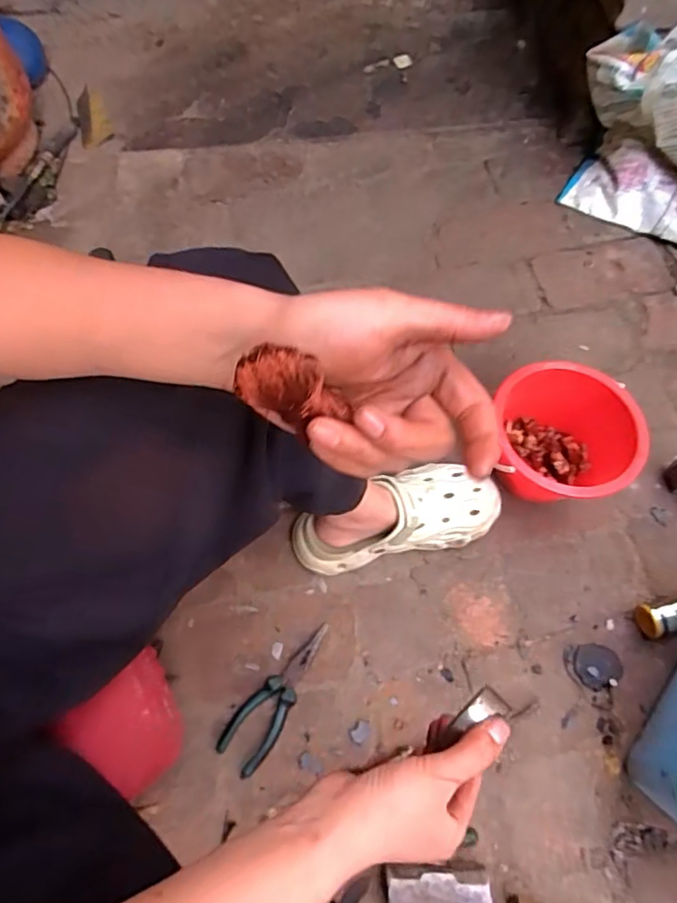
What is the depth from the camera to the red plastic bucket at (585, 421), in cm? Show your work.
Edge pixels: (502, 432), (649, 432)
Real size across the view ≈ 18.9 cm
Apparent size = 649 - 502 = 147 px
Focal length ≈ 560 px
Depth = focal length × real size / apparent size = 560 × 18.9 / 147 = 72.0 cm
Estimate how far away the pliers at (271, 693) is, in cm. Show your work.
Edge pixels: (326, 624), (241, 779)
Real size across the view ≈ 20.8 cm
Apparent size = √((326 - 241)² + (779 - 624)²) = 177 px
Depth = focal length × real size / apparent size = 560 × 20.8 / 177 = 65.8 cm
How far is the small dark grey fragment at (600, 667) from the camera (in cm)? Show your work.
Edge pixels: (571, 667), (622, 667)
Real size across the view ≈ 6.2 cm
Apparent size = 622 - 571 = 51 px
Depth = focal length × real size / apparent size = 560 × 6.2 / 51 = 68.1 cm
